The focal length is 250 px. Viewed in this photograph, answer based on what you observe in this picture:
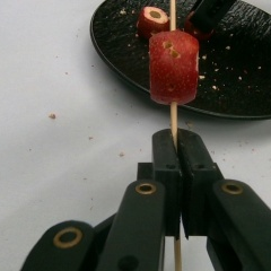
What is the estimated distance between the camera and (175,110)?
4.08 inches

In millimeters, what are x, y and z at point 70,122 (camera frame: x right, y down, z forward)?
(-44, -9, 172)

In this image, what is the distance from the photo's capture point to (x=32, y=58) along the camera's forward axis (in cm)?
21.0

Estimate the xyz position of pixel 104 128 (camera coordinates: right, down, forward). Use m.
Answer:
(-0.021, -0.005, 0.171)

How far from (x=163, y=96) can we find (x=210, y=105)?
0.267 ft

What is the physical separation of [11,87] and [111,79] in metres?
0.07

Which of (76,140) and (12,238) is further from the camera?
(76,140)

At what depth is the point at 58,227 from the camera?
6.1 centimetres

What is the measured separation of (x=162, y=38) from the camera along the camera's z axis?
3.65 inches

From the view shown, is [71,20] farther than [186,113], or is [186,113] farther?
[71,20]

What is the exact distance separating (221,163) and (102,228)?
117 millimetres

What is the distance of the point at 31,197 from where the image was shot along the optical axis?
0.14 meters

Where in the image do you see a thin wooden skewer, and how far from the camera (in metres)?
(174, 115), 0.104 metres

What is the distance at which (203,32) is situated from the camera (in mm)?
226

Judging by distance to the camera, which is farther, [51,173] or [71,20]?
[71,20]

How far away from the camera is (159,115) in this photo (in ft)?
0.60

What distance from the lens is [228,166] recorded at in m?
0.16

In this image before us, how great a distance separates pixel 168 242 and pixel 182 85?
7.9cm
